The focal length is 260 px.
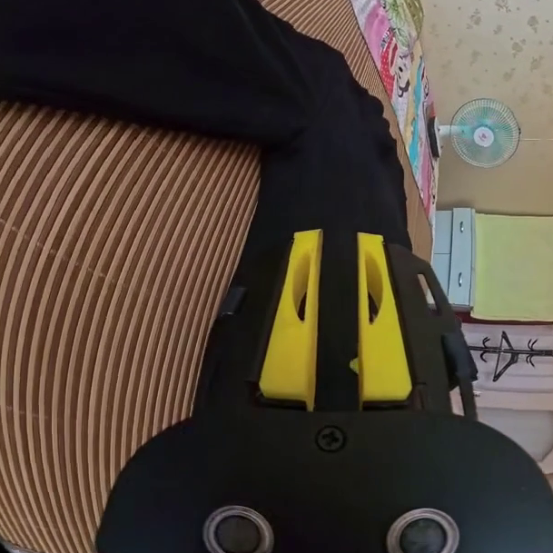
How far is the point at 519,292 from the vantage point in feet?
5.489

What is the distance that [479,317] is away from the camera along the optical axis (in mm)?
1847

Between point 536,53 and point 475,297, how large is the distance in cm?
209.2

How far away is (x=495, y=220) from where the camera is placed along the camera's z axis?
6.406 feet

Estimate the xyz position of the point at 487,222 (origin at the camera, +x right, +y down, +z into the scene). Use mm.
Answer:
(2170, -509, 1999)

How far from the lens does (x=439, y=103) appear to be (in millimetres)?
1222

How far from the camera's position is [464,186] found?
184.2 centimetres

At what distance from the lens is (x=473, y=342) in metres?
2.011

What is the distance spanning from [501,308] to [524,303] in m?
0.249

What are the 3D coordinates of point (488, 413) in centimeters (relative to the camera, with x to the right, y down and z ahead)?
(201.9, 153.7, 182.3)

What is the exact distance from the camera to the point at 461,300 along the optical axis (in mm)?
1881

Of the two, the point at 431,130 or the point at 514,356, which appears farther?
the point at 514,356

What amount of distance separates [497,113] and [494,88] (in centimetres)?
31.7

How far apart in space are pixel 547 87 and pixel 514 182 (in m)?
1.036

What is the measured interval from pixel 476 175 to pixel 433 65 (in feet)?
3.783

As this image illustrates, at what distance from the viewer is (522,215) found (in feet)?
5.896

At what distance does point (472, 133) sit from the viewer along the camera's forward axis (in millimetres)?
1018

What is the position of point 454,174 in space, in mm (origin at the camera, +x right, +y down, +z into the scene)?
(1552, -887, 1756)

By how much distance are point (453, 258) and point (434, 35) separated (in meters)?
1.930
